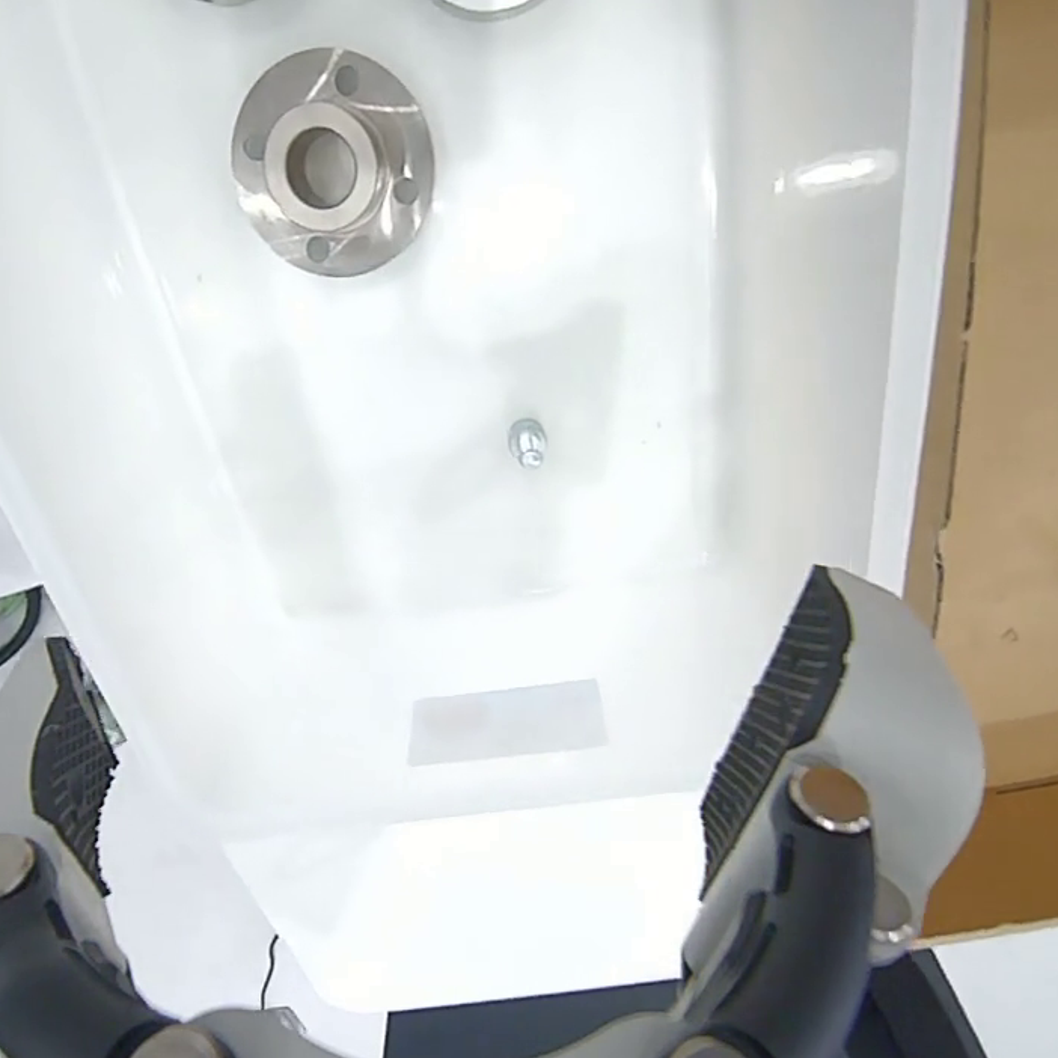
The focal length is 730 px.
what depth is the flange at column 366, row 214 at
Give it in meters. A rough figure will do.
0.19 m
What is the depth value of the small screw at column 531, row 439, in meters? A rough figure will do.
0.24 m
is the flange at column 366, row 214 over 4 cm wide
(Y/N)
Y
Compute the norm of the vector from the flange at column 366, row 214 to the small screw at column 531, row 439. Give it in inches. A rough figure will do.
3 in
